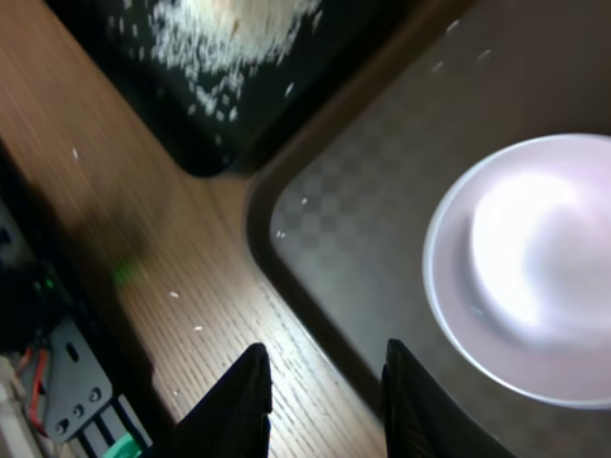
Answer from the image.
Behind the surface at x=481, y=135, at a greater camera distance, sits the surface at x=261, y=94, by 5.0 centimeters.
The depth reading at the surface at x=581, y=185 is 19.5 centimeters.
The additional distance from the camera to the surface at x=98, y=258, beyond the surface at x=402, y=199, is 7.9 centimeters.
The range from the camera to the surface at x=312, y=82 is 24.3 centimeters.
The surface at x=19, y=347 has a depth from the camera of 29.0 centimeters.
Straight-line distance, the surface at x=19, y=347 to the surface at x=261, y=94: 24.2 centimeters.
